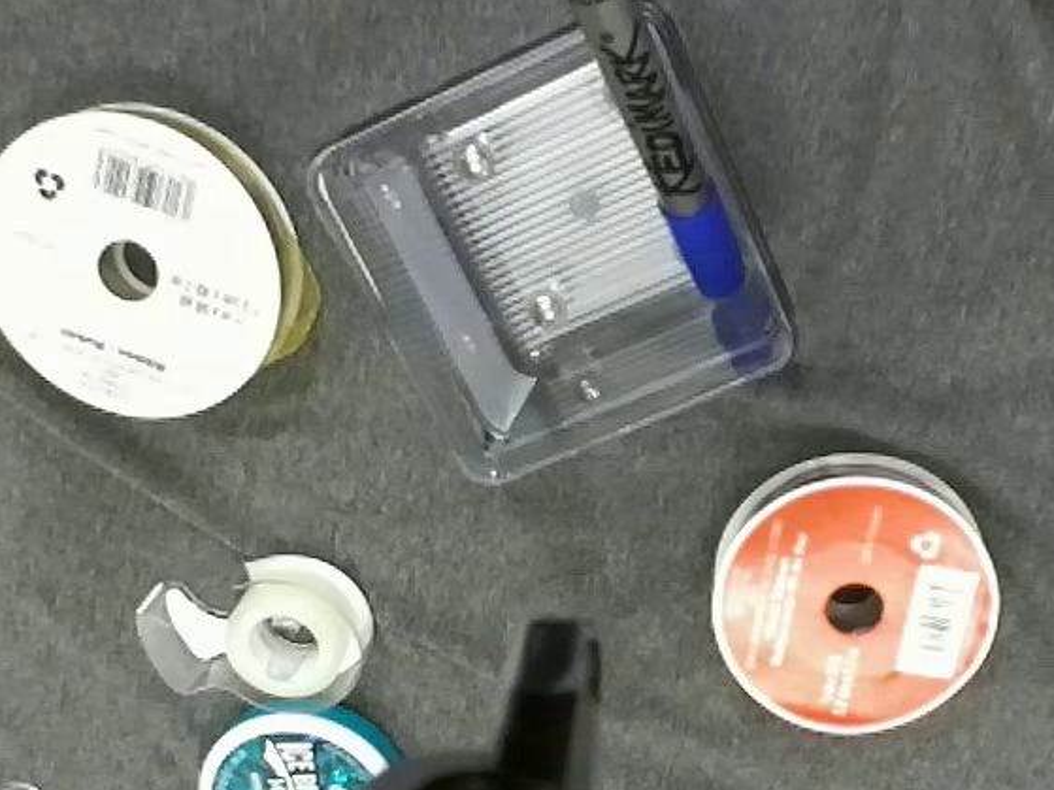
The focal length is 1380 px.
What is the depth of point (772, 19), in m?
0.437
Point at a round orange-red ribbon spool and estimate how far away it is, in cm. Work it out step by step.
Pixel: (796, 608)
Endpoints: (719, 650), (984, 541)
Size in pixels = sqrt((984 - 719)^2 + (650 - 541)^2) = 287 px
True size: about 10.3 cm
Distance from the camera = focal length * true size / size in pixels = 1380 * 10.3 / 287 = 49.5 cm
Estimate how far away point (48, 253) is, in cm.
44.9
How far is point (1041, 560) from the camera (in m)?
0.515
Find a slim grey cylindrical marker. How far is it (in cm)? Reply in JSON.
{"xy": [630, 72], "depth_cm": 33.4}
